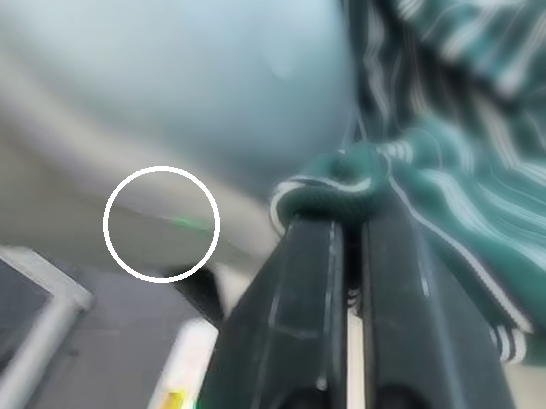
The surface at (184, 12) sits 0.123 metres from the camera.
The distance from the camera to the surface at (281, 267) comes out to 0.070 metres.
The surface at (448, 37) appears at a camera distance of 0.219 metres.
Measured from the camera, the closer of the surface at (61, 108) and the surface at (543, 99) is the surface at (61, 108).
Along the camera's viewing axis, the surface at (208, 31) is 0.128 metres out.
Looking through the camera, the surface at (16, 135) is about 0.117 metres away.
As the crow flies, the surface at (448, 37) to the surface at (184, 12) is 0.162 metres.
